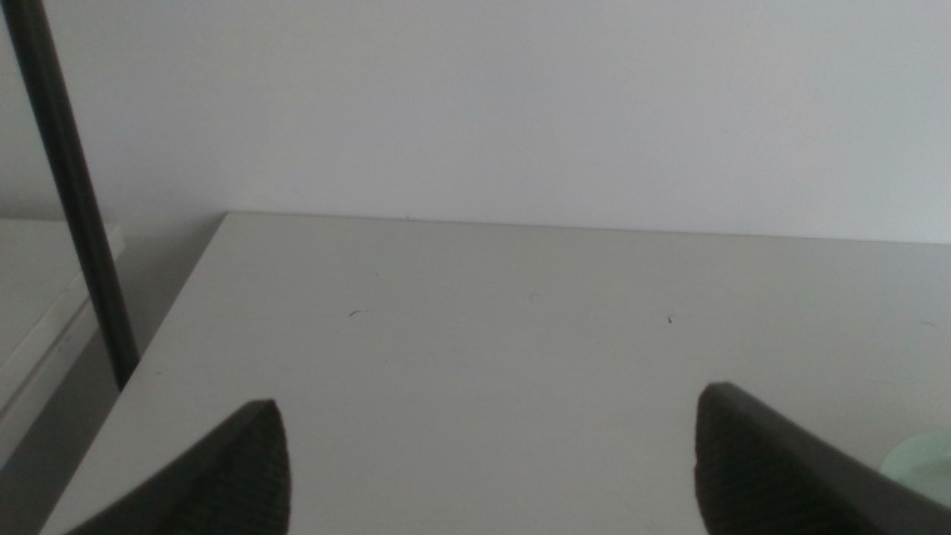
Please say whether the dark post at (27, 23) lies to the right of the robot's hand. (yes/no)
no
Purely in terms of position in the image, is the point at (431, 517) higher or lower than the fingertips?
lower
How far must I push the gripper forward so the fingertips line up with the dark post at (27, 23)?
roughly 11.1 inches
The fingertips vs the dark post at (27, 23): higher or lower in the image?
lower
